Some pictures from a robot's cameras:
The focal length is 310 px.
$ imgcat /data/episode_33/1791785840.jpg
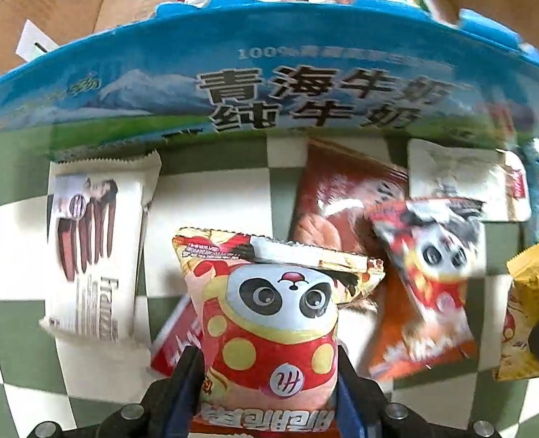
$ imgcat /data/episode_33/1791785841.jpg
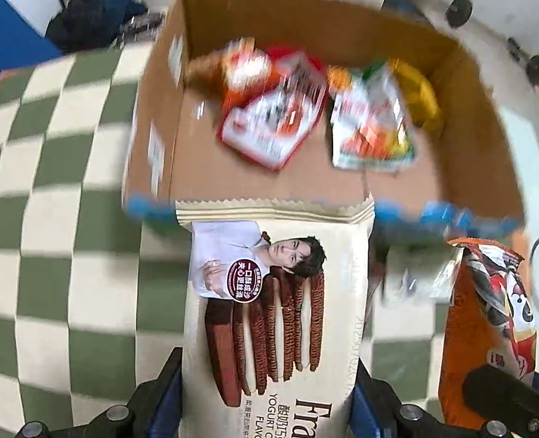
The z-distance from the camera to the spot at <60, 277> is 25.9 centimeters.
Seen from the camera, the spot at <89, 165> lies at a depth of 29.3 centimeters.
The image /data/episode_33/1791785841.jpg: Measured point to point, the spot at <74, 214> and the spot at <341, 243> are 29.0 centimeters apart.
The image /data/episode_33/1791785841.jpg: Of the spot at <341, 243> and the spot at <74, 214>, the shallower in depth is the spot at <341, 243>.
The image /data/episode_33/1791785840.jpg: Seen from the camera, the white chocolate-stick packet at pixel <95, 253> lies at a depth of 15.7 centimeters.
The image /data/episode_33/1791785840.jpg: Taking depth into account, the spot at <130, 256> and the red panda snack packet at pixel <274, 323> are 10.6 centimeters apart.
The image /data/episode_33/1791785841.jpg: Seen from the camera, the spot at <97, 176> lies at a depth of 29.1 centimeters.
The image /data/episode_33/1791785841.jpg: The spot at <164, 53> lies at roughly 23.8 centimeters from the camera.
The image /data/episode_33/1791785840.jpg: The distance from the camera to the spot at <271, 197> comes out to 16.6 centimeters.
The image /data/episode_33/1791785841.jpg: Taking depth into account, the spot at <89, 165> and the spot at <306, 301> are 30.0 centimeters apart.
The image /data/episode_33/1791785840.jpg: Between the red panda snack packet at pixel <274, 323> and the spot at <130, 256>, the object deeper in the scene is the spot at <130, 256>.
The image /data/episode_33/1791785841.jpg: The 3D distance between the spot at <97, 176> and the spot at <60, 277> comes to 11.3 centimeters.
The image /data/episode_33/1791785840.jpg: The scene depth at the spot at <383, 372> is 15.3 centimeters.
